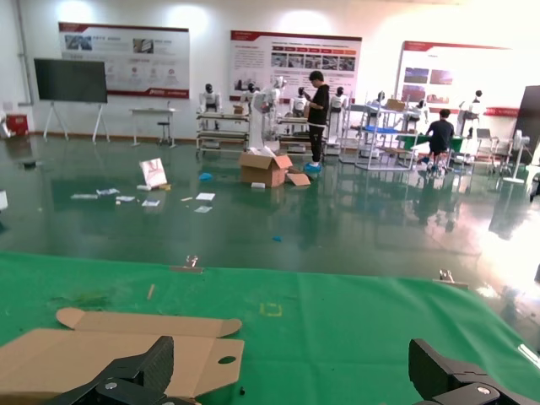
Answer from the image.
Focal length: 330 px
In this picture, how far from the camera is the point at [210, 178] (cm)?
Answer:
443.3 cm
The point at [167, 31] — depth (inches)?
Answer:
209.0 in
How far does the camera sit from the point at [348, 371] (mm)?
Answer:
474 mm
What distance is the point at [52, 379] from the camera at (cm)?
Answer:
38.3 cm
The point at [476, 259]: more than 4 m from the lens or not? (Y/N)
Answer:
N
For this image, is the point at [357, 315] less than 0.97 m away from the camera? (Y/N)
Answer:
Y
